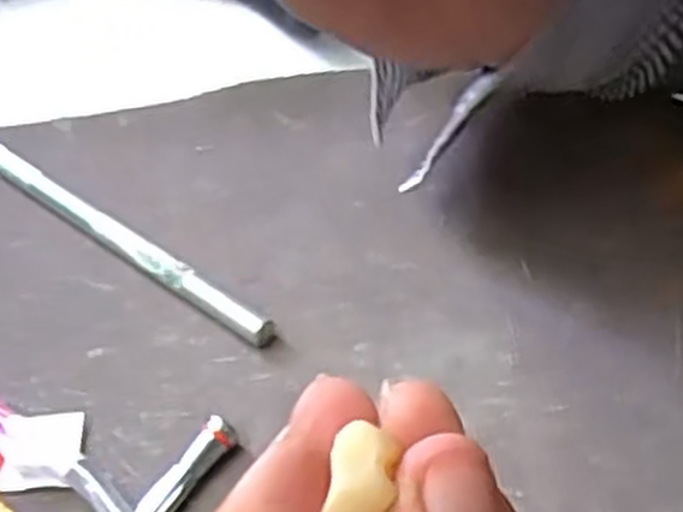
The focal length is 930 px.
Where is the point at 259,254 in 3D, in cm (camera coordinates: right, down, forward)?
(-2.4, 0.0, 26.7)

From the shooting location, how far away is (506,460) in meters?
0.219

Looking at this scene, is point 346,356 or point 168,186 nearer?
point 346,356

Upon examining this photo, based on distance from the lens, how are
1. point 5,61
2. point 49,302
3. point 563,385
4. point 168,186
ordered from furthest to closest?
point 5,61, point 168,186, point 49,302, point 563,385

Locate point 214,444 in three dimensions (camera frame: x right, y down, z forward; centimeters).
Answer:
(-3.0, 4.4, 21.5)

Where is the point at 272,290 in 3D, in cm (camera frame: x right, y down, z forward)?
(-1.9, 0.9, 25.5)

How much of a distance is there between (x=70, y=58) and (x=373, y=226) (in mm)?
180

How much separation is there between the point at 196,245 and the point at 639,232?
4.98 inches

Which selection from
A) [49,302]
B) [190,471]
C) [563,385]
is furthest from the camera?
[49,302]

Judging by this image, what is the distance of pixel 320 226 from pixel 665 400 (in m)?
0.105

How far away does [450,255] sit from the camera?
26.4cm

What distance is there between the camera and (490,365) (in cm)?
23.7

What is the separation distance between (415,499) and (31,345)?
0.163 m

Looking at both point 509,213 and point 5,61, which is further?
point 5,61

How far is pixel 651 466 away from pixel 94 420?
0.436 feet

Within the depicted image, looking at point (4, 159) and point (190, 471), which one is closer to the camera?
point (190, 471)

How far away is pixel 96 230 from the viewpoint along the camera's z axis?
0.268m

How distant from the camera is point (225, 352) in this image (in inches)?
9.53

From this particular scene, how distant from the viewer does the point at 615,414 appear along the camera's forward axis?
22.7 centimetres

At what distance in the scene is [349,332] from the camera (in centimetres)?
24.7

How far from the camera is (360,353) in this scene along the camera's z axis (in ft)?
0.794

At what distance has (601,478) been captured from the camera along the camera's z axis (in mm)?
216

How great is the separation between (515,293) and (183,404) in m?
0.093
